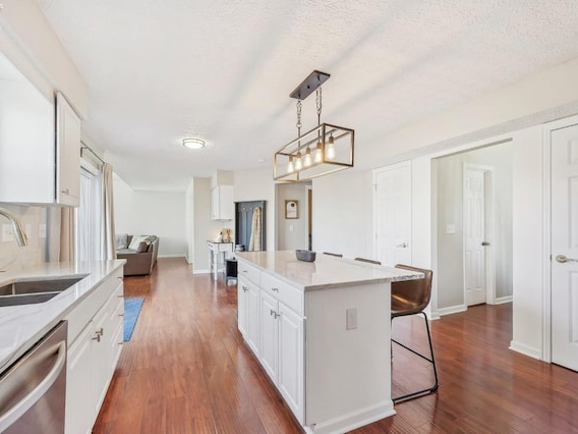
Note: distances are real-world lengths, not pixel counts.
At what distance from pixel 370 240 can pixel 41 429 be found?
14.2ft

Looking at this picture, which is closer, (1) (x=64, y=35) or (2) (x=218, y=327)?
(1) (x=64, y=35)

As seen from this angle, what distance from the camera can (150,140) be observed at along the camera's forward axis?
3.99m

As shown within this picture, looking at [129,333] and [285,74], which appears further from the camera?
[129,333]

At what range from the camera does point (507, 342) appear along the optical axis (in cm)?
284

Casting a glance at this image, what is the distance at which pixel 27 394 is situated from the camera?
0.81 m

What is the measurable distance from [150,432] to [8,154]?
77.6 inches

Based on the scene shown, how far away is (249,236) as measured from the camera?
6371 mm

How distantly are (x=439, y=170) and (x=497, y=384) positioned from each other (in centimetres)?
248

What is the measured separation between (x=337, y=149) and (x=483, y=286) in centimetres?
309

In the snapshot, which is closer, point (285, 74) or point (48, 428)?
point (48, 428)

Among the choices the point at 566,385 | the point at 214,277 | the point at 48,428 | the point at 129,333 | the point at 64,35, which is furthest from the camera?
the point at 214,277

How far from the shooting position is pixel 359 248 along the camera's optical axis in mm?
4835

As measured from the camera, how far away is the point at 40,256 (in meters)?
2.41

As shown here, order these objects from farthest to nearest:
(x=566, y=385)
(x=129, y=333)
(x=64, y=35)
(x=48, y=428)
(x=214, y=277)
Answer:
(x=214, y=277) → (x=129, y=333) → (x=566, y=385) → (x=64, y=35) → (x=48, y=428)

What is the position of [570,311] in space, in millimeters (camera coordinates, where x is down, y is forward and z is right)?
(799, 2336, 2385)

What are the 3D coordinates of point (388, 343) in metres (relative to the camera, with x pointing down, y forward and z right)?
(0.83, 1.79, 0.65)

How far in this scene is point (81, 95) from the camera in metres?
2.31

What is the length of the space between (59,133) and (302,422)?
8.06 feet

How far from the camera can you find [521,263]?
2.68m

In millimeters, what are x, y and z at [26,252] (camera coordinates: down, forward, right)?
(279, 2184, -2073)

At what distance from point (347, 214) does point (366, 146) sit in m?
1.31

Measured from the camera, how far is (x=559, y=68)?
2109 mm
